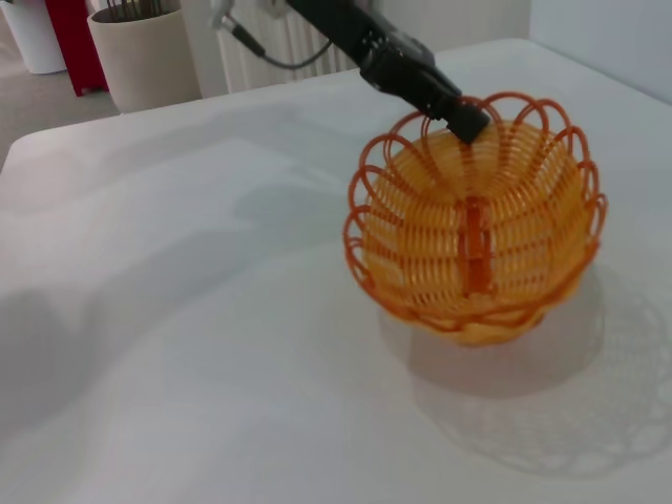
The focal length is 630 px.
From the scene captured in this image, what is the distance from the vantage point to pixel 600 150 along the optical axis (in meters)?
0.497

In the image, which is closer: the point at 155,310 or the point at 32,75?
the point at 155,310

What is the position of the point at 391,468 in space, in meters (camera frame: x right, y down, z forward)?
(0.021, 0.093, 0.275)

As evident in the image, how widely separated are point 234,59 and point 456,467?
48.04 inches

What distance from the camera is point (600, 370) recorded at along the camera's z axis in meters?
0.309

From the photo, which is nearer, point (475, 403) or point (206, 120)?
point (475, 403)

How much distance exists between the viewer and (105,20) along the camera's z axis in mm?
1715

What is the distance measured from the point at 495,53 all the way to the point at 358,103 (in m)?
0.192

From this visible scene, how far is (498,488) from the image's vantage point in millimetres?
262

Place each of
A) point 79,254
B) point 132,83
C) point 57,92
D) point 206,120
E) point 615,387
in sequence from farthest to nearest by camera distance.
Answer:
point 57,92
point 132,83
point 206,120
point 79,254
point 615,387

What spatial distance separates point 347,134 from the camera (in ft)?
1.884

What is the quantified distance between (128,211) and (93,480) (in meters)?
0.255

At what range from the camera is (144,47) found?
1581 mm

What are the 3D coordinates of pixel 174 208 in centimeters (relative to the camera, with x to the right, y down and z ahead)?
(-13.0, -3.5, 49.4)

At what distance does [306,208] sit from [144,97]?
1.323m

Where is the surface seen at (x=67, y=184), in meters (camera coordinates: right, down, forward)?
(-0.236, -0.059, 0.551)

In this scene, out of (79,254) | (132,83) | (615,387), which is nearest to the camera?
(615,387)

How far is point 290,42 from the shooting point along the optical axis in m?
1.487

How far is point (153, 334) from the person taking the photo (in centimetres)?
36.9

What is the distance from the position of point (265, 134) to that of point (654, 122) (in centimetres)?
33.6

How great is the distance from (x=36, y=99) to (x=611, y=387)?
233.7cm

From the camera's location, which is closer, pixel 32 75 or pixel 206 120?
pixel 206 120

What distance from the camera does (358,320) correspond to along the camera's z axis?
359 mm
